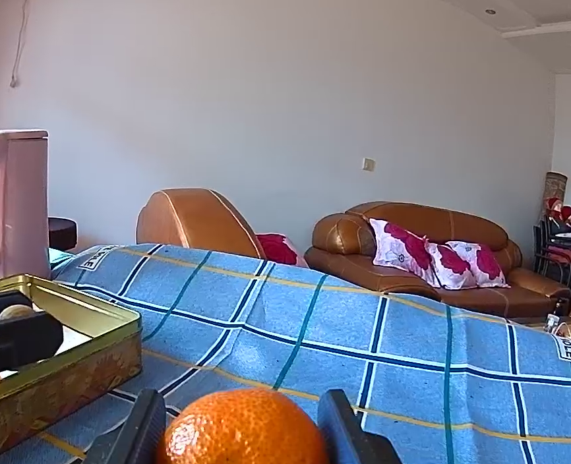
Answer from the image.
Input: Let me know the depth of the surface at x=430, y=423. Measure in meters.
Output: Close to 0.300m.
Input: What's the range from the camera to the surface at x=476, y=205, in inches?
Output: 136.7in from the camera.
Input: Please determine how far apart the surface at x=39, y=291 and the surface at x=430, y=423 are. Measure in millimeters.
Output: Best guess: 424mm.
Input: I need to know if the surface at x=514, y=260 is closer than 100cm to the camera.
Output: No.
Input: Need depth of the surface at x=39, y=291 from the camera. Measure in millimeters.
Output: Its depth is about 392mm.
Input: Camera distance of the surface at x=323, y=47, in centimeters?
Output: About 275.2cm.
